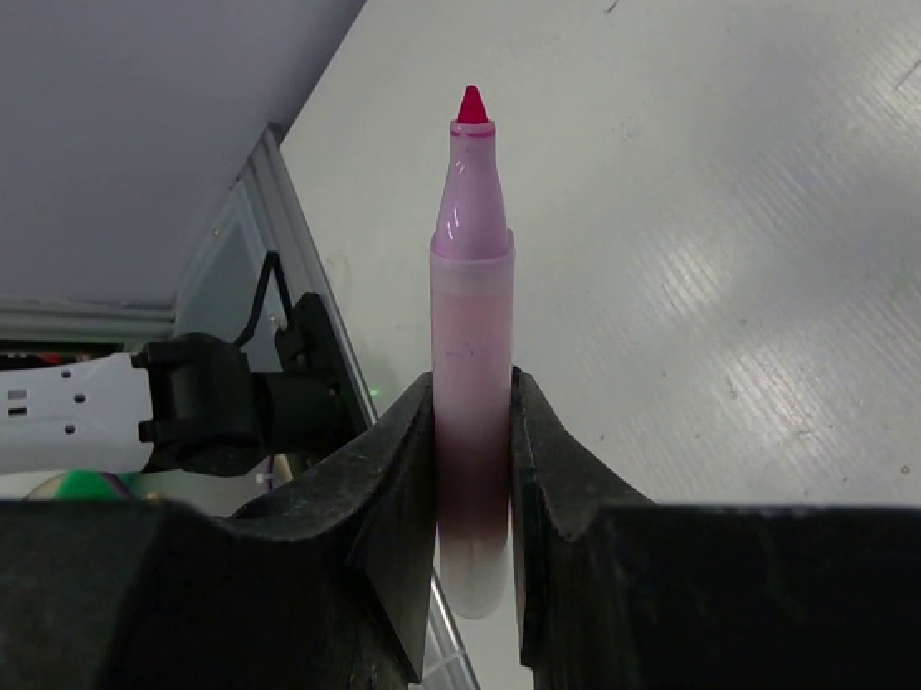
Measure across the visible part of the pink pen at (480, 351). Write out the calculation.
True span ≈ 1.3 cm
Edges: (432, 351), (510, 351)
Span in pixels = 510 - 432 = 78 px
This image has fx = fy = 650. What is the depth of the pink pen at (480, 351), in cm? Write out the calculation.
Depth = focal length × true span / span in pixels = 650 × 1.3 / 78 = 10.8 cm
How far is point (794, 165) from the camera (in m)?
0.292
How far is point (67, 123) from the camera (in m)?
0.552
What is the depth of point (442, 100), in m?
0.467
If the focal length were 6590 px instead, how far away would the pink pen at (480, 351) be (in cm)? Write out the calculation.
Depth = focal length × true span / span in pixels = 6590 × 1.3 / 78 = 109.8 cm
